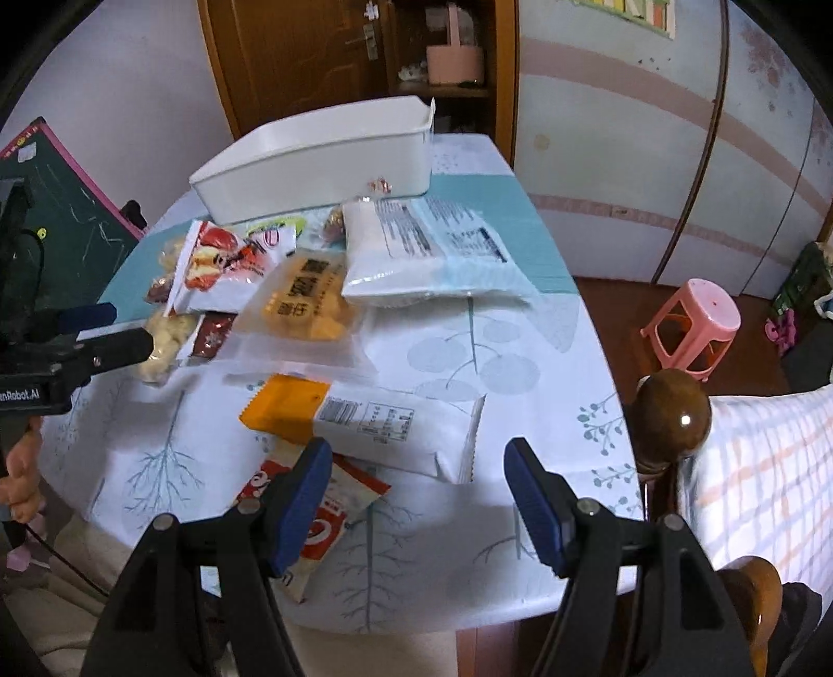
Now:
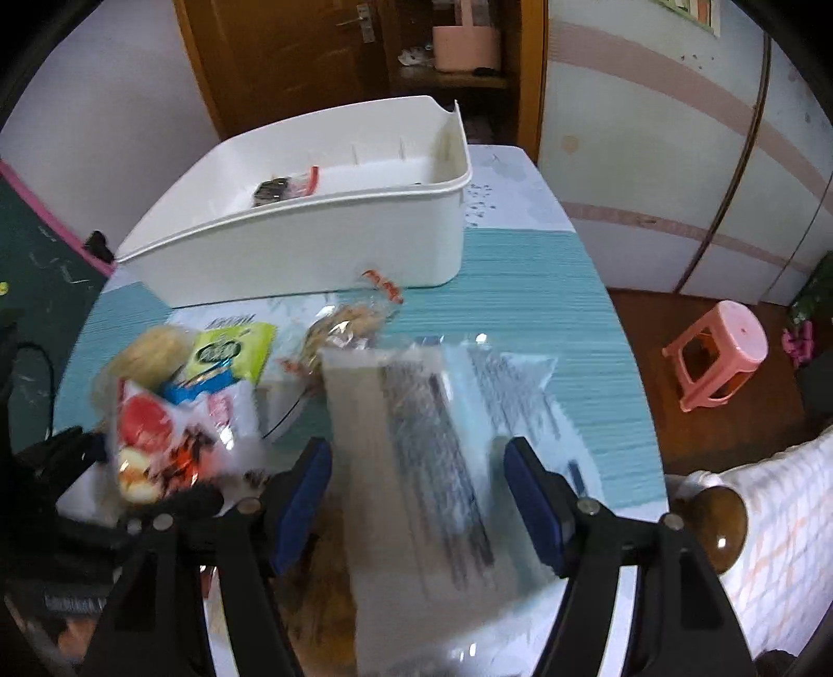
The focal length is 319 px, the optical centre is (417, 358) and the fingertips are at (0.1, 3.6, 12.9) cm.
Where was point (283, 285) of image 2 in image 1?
[309, 200]
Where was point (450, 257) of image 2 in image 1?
[421, 176]
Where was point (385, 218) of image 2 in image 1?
[378, 149]
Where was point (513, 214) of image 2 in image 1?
[468, 168]
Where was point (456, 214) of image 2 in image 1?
[422, 147]
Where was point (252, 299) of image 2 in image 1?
[287, 212]
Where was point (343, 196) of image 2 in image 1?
[347, 137]
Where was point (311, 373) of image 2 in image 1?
[333, 223]
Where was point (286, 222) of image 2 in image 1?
[310, 155]
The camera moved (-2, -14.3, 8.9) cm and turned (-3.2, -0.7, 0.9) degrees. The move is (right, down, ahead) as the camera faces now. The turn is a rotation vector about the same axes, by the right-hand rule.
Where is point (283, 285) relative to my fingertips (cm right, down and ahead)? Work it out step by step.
Same point in image 1: (309, 200)
Lens distortion: too large to triangulate
Estimated depth ≈ 22.0 cm
Right of the camera ≈ -10.1 cm
Down from the camera ≈ -5.5 cm
From the fingertips = (right, down, depth) − fingertips = (-10.1, -5.5, 22.0) − (0.1, 3.6, 12.9) = (-10.2, -9.1, 9.1) cm
Would the fingertips close on that exact spot? no
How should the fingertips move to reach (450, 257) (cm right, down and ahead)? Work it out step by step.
Same point in image 1: (421, 176)
Lens distortion: too large to triangulate
Estimated depth ≈ 19.6 cm
Right of the camera ≈ 2.1 cm
Down from the camera ≈ -6.5 cm
From the fingertips = (right, down, depth) − fingertips = (2.1, -6.5, 19.6) − (0.1, 3.6, 12.9) = (2.0, -10.1, 6.7) cm
Would the fingertips close on that exact spot? no
